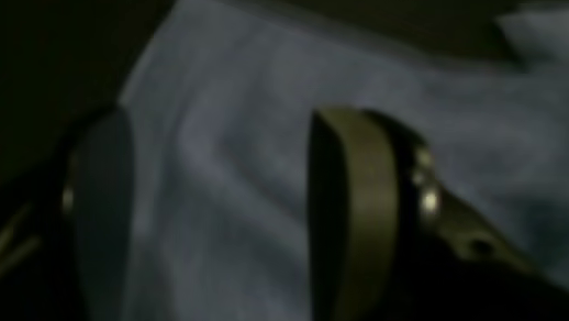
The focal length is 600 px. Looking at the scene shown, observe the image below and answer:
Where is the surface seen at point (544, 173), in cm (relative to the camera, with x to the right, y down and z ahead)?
(10.7, 0.6, 25.7)

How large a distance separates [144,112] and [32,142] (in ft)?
0.15

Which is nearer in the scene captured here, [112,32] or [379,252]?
[379,252]

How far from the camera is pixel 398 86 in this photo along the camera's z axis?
28.7 cm

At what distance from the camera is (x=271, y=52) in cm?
28.7

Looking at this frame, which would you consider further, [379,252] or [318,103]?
[318,103]

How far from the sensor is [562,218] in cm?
24.2

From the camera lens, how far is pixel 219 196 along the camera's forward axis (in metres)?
0.23

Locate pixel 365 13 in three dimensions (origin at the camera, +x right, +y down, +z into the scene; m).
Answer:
(0.040, -0.075, 0.316)

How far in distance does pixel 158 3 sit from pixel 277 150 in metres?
0.10

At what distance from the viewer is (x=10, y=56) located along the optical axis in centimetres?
25.9

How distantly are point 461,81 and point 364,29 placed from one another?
0.180 feet

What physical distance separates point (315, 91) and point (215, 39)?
0.06 m

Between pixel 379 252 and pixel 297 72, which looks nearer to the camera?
pixel 379 252

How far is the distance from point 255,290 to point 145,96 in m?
0.10

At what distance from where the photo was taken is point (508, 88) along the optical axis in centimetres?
29.5

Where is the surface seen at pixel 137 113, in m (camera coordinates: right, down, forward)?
(-0.063, -0.020, 0.251)

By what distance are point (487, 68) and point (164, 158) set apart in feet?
0.55

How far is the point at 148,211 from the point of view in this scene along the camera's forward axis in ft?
0.74

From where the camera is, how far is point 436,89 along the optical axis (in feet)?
0.95

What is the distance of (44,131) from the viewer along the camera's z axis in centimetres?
23.8
